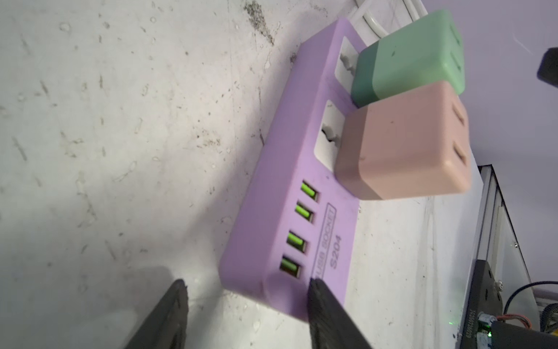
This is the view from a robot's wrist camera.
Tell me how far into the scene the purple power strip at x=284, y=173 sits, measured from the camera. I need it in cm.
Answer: 11 cm
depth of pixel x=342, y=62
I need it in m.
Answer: 0.15 m
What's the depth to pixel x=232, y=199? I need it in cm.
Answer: 12 cm
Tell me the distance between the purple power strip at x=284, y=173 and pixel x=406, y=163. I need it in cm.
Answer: 5 cm
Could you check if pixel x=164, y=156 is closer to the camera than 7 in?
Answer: yes
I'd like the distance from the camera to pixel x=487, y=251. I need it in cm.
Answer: 40 cm
